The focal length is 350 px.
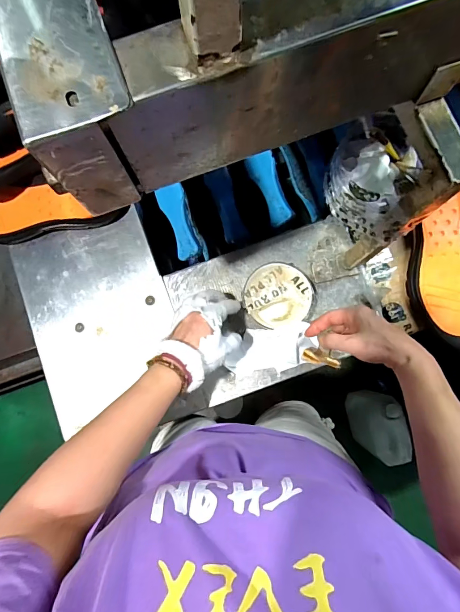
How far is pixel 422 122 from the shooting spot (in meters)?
0.29

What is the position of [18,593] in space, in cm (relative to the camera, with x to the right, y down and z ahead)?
(-13.2, 17.9, 21.8)

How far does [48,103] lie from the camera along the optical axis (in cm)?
18.6

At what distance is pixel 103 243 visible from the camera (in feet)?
2.05

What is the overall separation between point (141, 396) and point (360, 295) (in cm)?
40.0

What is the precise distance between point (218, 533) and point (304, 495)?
0.228 feet

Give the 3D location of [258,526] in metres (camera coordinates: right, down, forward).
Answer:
(0.019, 0.148, 0.234)

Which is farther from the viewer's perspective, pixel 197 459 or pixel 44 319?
pixel 44 319

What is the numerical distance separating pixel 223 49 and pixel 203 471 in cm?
34.9

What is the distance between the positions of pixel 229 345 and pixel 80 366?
281 mm

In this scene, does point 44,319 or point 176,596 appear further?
point 44,319

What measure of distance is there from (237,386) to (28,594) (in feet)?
1.30

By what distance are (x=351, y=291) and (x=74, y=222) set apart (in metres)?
0.51

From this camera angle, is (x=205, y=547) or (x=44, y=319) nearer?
(x=205, y=547)

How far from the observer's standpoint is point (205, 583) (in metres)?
0.20

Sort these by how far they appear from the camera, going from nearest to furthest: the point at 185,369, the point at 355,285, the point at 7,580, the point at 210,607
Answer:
the point at 210,607
the point at 7,580
the point at 185,369
the point at 355,285

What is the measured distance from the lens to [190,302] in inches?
20.00

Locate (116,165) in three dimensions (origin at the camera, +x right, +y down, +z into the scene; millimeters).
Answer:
(-72, -90, 223)

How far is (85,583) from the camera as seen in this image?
20.4 cm

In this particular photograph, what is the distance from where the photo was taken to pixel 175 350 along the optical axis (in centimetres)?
44.0

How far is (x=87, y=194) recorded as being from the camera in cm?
23.9

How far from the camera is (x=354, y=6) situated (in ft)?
0.64

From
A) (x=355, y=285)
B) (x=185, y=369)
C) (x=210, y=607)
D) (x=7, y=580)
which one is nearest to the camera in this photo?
(x=210, y=607)
